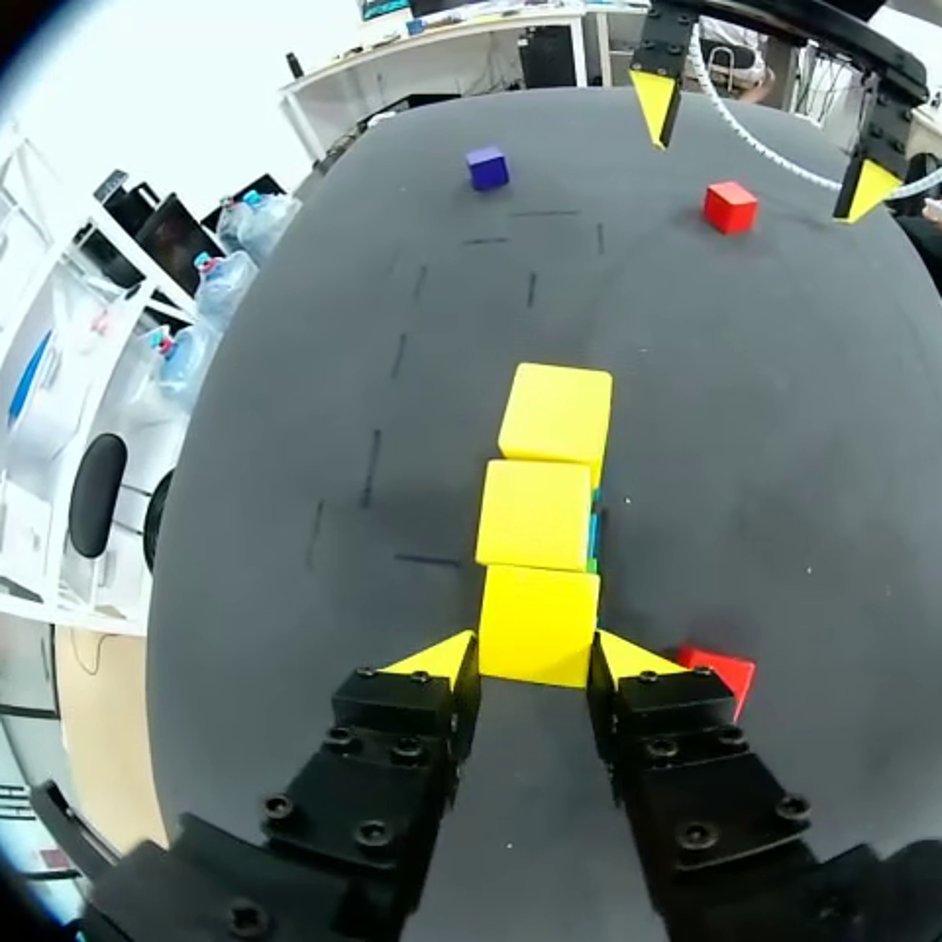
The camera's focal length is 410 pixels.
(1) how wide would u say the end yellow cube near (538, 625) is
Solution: about 1.2 inches
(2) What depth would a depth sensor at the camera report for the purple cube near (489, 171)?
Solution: about 11.3 inches
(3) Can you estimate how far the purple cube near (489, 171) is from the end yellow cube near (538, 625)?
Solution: about 14.2 inches
